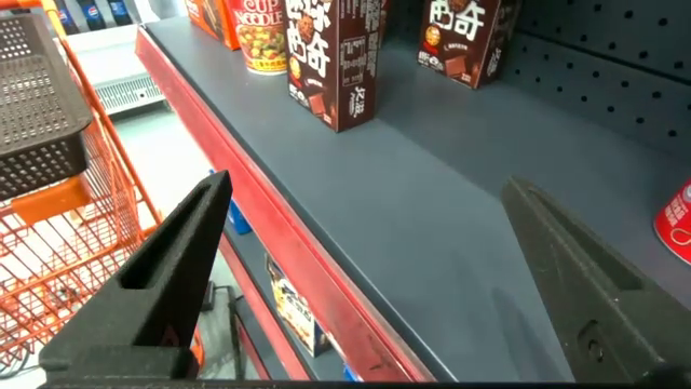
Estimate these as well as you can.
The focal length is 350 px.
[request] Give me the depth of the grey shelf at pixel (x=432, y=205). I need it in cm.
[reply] 25.8 centimeters
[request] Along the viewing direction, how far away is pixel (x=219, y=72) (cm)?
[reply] 41.6 centimeters
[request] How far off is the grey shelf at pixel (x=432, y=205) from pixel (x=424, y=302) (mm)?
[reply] 79 millimeters
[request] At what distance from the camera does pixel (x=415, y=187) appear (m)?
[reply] 0.273 meters
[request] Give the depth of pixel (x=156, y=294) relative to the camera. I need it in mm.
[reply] 75 millimeters
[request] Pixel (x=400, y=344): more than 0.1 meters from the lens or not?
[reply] yes
